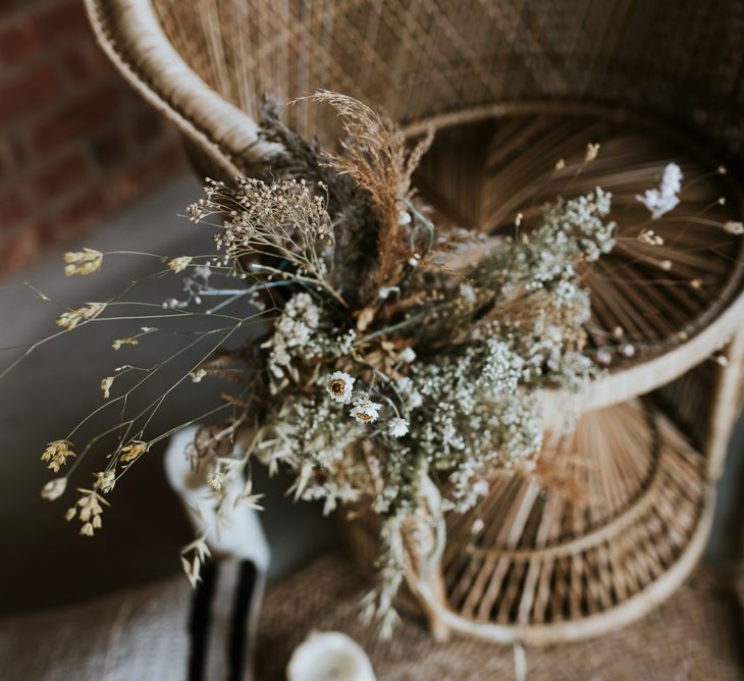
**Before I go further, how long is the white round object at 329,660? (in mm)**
about 87 mm

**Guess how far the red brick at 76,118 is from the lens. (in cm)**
about 192.6 cm

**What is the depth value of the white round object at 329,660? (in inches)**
about 49.8 in

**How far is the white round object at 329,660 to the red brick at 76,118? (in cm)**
about 105.7 cm

